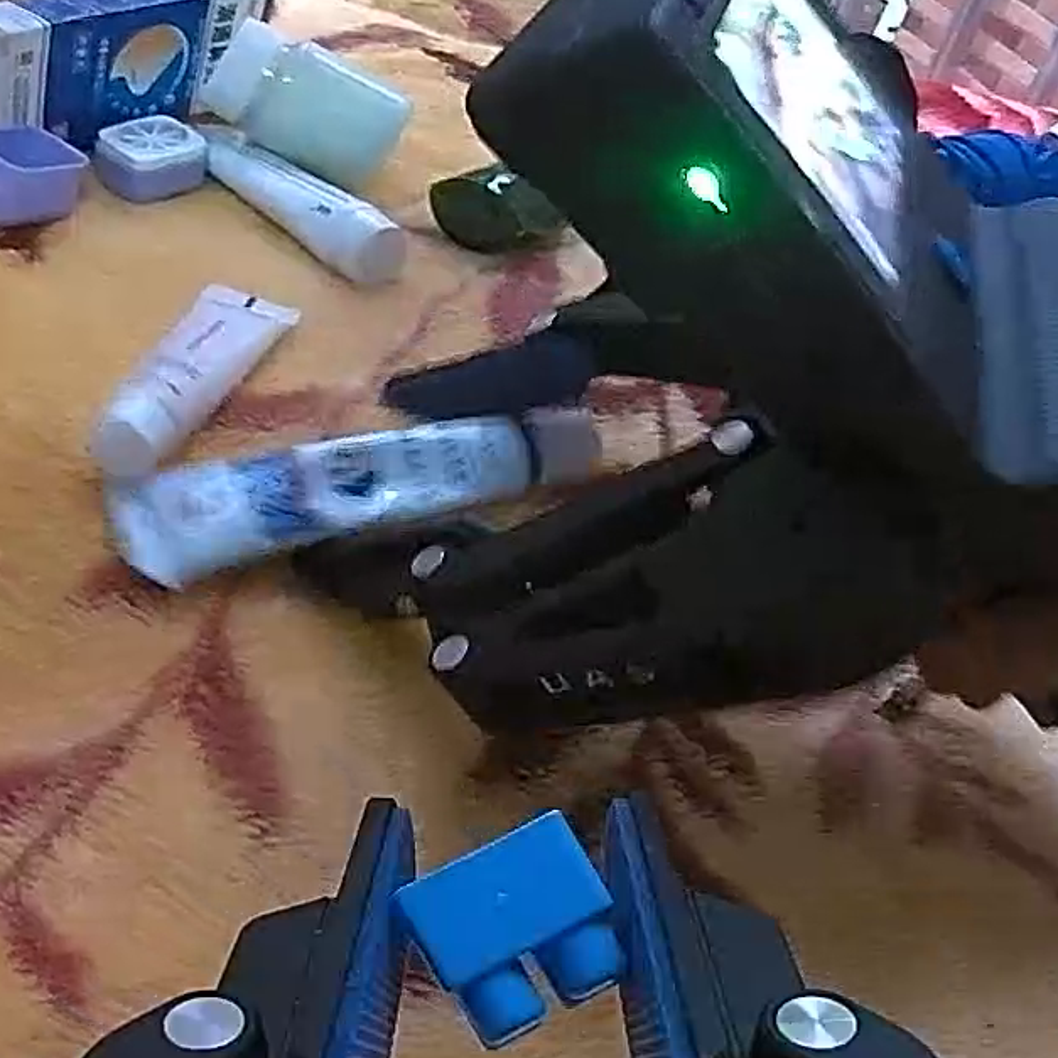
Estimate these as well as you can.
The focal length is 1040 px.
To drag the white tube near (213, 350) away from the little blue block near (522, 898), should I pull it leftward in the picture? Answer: Yes
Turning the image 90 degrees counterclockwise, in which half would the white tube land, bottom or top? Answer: Bottom
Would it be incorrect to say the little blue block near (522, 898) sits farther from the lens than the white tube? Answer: Yes
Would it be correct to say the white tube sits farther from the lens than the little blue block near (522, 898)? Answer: Yes
